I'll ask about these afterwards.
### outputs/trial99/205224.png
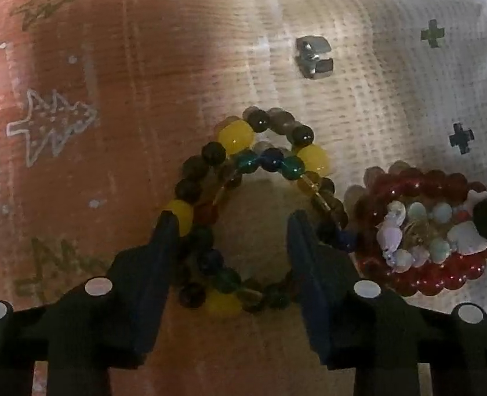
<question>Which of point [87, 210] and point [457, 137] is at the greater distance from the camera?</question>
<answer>Point [457, 137].</answer>
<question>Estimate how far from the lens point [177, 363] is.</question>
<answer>12.8 cm.</answer>
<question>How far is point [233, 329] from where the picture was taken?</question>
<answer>13.3 cm.</answer>
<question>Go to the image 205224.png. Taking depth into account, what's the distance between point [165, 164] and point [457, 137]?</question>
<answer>13.8 cm.</answer>
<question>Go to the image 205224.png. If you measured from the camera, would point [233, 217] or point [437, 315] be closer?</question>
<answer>Point [437, 315].</answer>
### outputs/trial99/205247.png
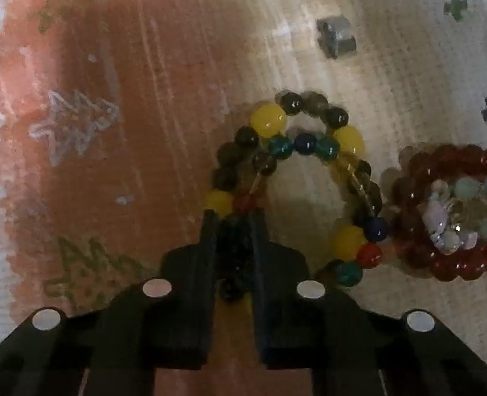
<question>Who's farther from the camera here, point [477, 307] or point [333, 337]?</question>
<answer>Point [477, 307].</answer>
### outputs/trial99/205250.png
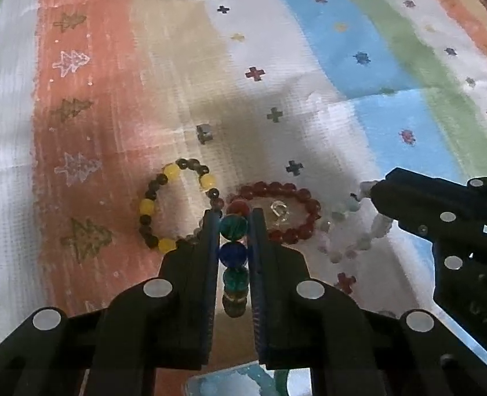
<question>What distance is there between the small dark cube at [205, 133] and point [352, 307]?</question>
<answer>26.8 cm.</answer>
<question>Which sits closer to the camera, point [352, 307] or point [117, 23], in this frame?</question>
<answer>Point [352, 307].</answer>
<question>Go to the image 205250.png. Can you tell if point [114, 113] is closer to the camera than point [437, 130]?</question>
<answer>Yes.</answer>
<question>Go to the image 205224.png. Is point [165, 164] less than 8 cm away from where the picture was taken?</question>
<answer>No.</answer>
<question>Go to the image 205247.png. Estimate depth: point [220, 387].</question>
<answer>12.4 cm.</answer>
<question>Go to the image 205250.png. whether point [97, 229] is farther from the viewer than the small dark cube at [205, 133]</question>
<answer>No.</answer>
